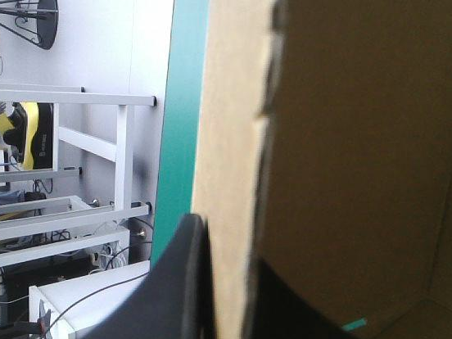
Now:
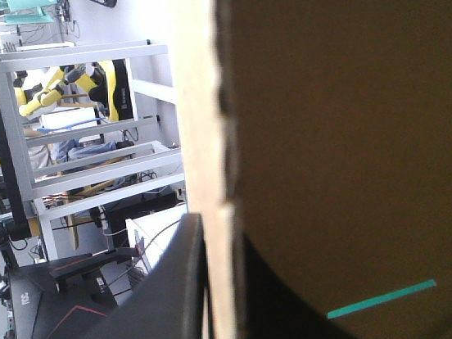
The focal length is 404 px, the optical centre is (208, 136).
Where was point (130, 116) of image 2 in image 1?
[48, 165]
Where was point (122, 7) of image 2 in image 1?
[58, 51]
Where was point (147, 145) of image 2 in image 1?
[63, 200]
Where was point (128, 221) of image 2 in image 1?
[32, 288]
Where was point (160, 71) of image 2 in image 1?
[90, 122]
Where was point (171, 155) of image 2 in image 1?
[92, 214]
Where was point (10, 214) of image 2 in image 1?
out of view
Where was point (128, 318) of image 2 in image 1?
on the gripper
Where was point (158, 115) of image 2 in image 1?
[81, 167]
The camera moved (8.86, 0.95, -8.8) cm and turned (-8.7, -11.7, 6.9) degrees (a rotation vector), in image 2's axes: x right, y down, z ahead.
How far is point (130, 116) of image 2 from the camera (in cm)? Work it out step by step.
Match in image 1: (48, 165)
Lens distortion: small
With the camera's turn undone = (48, 165) rotated by (8.7, 11.7, -6.9) degrees = (138, 117)
Disparity in x = 138 - 130 = 8 px, too small to triangulate
Estimated depth ≈ 340.6 cm
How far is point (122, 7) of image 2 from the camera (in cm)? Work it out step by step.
Match in image 1: (58, 51)
Lens distortion: small
With the camera's turn undone = (58, 51) rotated by (8.7, 11.7, -6.9) degrees = (130, 5)
Disparity in x = 130 - 122 = 8 px, too small to triangulate
Estimated depth ≈ 320.0 cm
